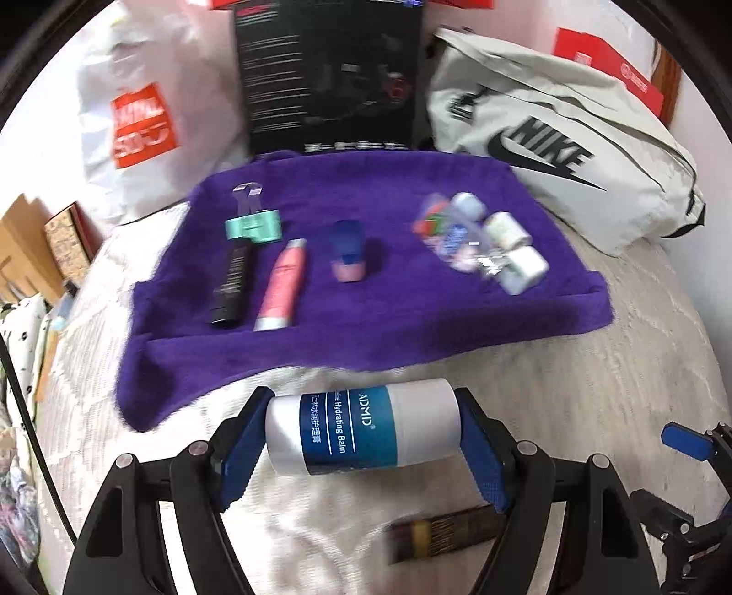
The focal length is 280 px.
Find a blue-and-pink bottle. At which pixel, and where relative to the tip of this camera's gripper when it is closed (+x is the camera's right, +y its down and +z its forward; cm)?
(348, 249), offset (-0.8, -7.8, 4.3)

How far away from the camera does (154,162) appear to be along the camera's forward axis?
0.21 meters

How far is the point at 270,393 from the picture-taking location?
11.0cm

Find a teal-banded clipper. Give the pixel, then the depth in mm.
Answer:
(250, 214), 214 mm

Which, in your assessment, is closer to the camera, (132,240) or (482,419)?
(482,419)

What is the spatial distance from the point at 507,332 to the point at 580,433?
3.76 inches

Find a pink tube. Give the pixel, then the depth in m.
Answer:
(281,285), 0.184 m

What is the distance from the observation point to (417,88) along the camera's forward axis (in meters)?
0.24

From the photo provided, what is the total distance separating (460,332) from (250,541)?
168mm

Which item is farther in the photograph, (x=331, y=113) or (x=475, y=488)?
(x=331, y=113)

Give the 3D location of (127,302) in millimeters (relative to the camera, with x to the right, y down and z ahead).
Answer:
(-225, -15, 201)

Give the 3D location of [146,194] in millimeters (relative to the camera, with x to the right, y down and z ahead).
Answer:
(-259, -148, 239)

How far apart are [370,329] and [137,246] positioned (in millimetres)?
298

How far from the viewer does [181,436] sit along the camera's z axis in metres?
0.14

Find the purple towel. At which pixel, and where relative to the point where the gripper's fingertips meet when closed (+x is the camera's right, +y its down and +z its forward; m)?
(366,320), offset (0.002, -0.033, 0.015)

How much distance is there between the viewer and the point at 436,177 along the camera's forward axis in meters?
0.27

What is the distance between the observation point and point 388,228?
23.3cm

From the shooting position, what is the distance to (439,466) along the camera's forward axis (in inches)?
5.39

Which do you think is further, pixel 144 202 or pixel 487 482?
pixel 144 202

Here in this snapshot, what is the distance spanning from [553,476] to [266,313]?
0.557 ft

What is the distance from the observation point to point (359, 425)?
3.74 inches

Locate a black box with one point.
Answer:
(330,73)

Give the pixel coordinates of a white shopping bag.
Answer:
(141, 123)
